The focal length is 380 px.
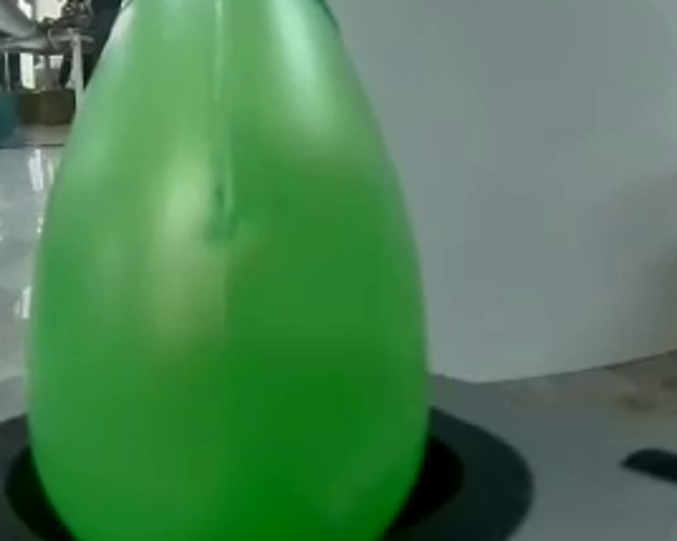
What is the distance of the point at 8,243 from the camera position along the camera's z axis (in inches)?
18.78

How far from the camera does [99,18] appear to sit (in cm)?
185.9

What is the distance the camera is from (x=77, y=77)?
2.11 metres

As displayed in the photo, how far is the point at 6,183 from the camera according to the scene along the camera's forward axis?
2.581ft

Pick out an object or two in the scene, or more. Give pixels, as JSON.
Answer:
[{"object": "cap", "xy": [223, 276]}]
